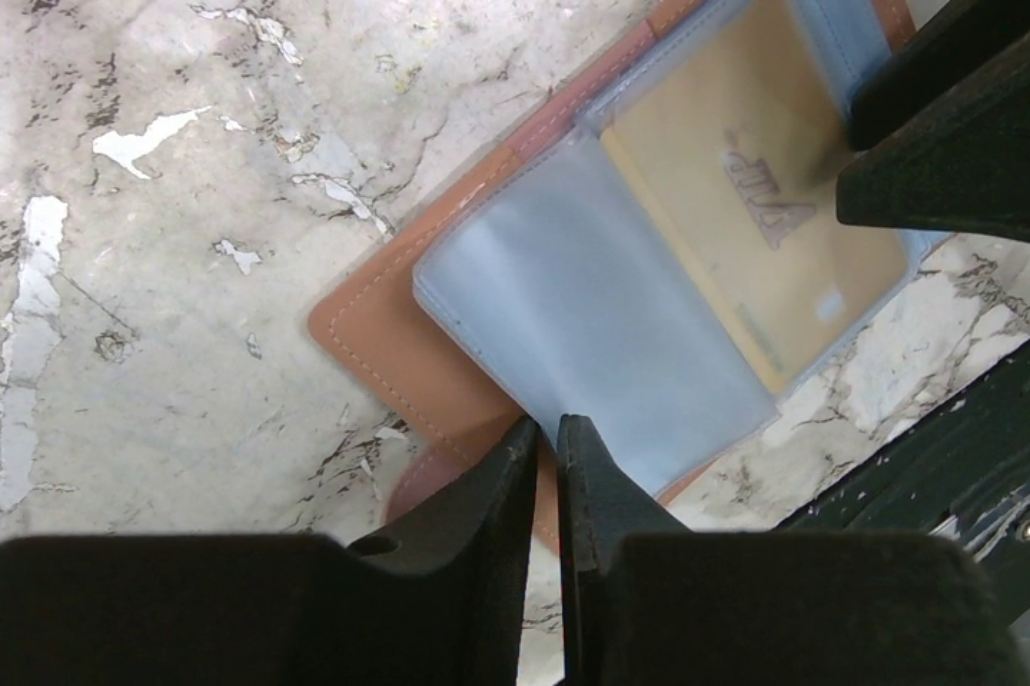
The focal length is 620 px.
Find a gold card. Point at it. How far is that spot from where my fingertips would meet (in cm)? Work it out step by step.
Where the fingertips would meet: pixel (549, 428), depth ≈ 14.9 cm
Gold card: pixel (727, 143), depth ≈ 14.6 cm
Forward = object depth - fingertip depth = 14.6 - 14.9 = -0.3 cm
Right of the fingertips ≈ 4.2 cm
Down from the fingertips ≈ -6.7 cm
Total distance = √(forward² + right² + down²) = √((-0.3)² + 4.2² + (-6.7)²) = 7.9 cm
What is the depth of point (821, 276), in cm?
16.7
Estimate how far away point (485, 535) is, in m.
0.08
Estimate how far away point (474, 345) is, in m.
0.14
